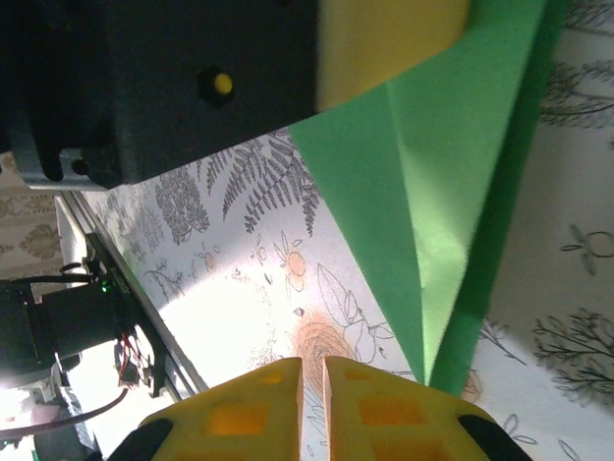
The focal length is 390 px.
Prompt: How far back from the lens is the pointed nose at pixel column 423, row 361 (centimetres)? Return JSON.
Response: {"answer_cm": 12.0}

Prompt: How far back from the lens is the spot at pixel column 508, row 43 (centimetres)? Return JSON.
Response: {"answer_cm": 8.2}

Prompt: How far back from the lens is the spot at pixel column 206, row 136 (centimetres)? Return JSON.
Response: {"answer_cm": 6.2}

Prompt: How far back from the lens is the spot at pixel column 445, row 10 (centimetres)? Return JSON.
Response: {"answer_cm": 6.9}

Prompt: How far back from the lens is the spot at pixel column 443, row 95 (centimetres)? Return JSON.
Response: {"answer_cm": 9.5}

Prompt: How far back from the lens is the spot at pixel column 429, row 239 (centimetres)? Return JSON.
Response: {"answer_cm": 10.8}

